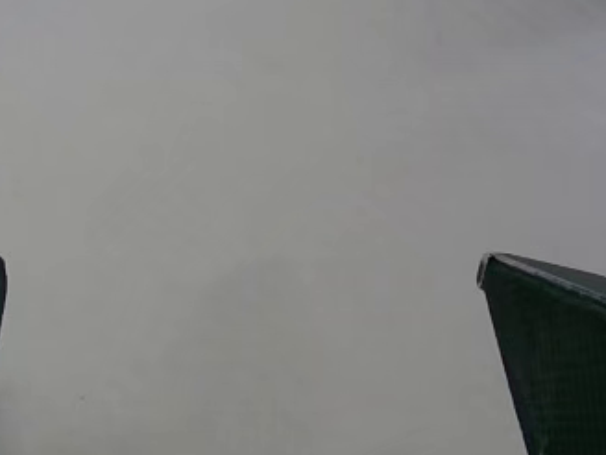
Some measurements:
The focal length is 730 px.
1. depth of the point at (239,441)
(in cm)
12.1
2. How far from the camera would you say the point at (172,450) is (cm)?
11.7
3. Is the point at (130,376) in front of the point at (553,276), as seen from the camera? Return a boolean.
false
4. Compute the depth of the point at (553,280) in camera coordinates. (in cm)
8.7
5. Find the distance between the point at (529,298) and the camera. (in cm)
9.1
